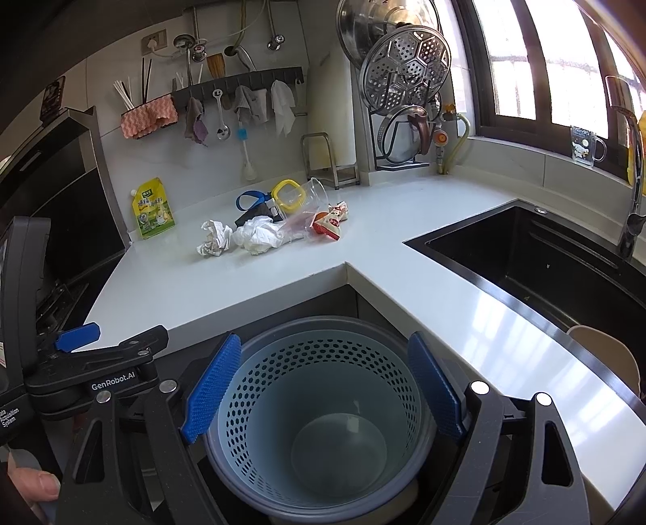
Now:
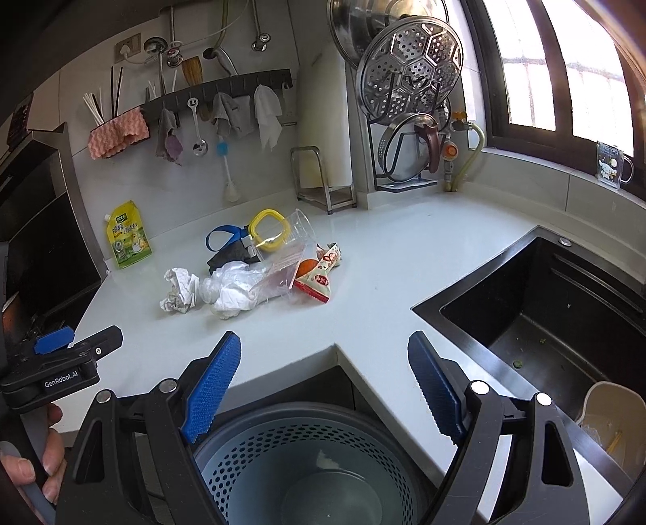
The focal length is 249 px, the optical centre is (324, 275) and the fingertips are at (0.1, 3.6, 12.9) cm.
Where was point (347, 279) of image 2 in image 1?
[352, 229]
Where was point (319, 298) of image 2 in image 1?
[332, 236]
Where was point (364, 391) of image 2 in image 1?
[371, 296]
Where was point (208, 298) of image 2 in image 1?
[242, 240]
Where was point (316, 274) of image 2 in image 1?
[330, 218]
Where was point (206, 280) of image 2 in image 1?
[239, 228]
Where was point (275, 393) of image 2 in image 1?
[298, 304]
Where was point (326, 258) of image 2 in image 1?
[337, 208]
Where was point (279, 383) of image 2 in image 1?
[303, 294]
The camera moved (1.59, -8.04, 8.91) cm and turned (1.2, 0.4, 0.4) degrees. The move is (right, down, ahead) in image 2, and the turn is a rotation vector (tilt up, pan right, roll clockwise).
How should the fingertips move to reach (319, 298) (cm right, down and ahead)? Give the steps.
Same point in image 1: (332, 236)
Lens distortion: small
Corrected for the turn = (332, 236) rotated by (-1.2, -0.4, -0.4) degrees = (330, 241)
Shift in y = 241 - 298 = -57 px
Pixels from centre = 241 - 275 = -34 px
Depth = (focal length * move down - pixels from centre * move ahead) / shift = (249 * (-8.04) - (-34) * 8.91) / (-57) = (-2001.96 - (-302.94)) / (-57) = -1699.02 / (-57) = 29.8 cm
Right of the camera = (x - centre x) * depth / focal length = (319 - 324) * 29.8 / 249 = -0.6 cm
Down from the camera = (y - centre y) * depth / focal length = (298 - 275) * 29.8 / 249 = 2.8 cm
Offset = (right, down, depth) - fingertips = (-0.6, 2.8, 29.8) - (0.1, 3.6, 12.9) = (-0.7, -0.8, 16.9) cm
Between the fingers? no
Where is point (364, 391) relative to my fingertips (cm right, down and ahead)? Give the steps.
Same point in image 1: (371, 296)
Lens distortion: too large to triangulate
Depth by eye ≈ 21.4 cm
Right of the camera ≈ 3.8 cm
Down from the camera ≈ 10.9 cm
Offset = (right, down, depth) - fingertips = (3.8, 10.9, 21.4) - (0.1, 3.6, 12.9) = (3.7, 7.3, 8.5) cm
Between the fingers? no
